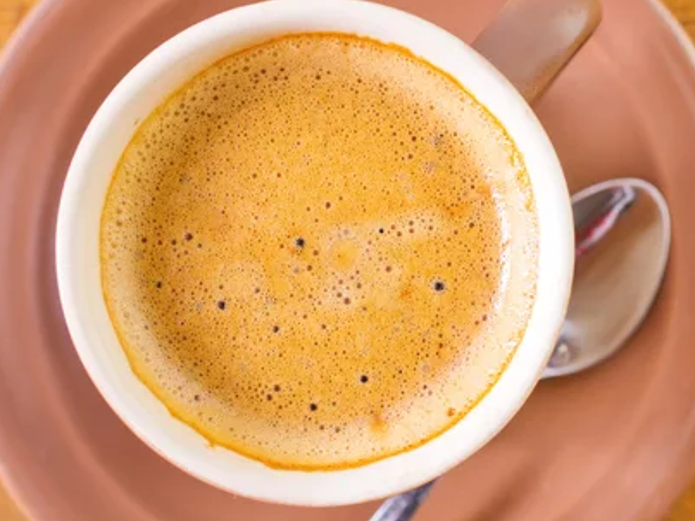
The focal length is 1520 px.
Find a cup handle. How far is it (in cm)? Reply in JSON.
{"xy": [540, 30], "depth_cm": 24.3}
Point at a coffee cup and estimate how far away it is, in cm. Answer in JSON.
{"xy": [480, 73], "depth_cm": 24.7}
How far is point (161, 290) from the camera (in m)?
0.27
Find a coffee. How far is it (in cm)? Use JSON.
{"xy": [321, 251], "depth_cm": 26.6}
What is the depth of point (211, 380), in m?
0.27
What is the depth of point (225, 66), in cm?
26.0
